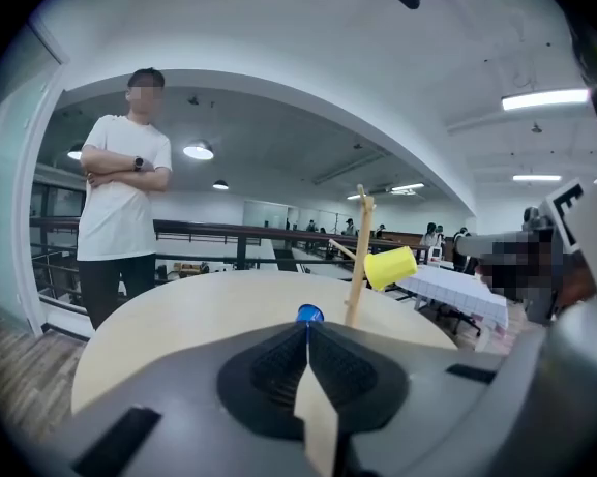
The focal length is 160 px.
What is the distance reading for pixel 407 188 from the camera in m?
4.64

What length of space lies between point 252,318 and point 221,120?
4124mm

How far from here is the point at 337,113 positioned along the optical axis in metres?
1.22

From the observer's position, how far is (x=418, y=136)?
65.32 inches

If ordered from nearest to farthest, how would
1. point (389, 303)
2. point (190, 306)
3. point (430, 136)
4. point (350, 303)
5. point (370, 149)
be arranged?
1. point (350, 303)
2. point (190, 306)
3. point (389, 303)
4. point (430, 136)
5. point (370, 149)

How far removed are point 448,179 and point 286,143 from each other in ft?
12.75

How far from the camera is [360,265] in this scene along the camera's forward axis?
0.932 ft

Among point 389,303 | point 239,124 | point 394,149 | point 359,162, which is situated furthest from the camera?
point 359,162

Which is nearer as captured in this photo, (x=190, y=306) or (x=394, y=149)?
(x=190, y=306)

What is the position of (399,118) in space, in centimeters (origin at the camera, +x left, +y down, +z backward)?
(-126.3, -156.2, -148.9)

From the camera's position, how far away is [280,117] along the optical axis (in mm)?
2855

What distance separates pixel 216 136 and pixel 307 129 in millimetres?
2360

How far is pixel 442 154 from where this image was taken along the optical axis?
1.99 m

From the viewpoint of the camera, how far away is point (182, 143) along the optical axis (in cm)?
358.2

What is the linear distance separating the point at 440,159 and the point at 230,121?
14.049ft

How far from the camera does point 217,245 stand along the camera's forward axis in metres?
5.29

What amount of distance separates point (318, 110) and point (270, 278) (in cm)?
150.6

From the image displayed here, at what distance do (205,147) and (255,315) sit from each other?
2.68m

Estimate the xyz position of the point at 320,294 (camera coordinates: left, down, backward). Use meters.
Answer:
(-0.089, 0.233, -0.620)

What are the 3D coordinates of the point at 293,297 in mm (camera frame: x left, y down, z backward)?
(21, 225, -571)

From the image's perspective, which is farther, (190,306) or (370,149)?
(370,149)

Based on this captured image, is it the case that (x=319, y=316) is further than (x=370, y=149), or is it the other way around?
(x=370, y=149)

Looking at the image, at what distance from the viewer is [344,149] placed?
388.8 centimetres
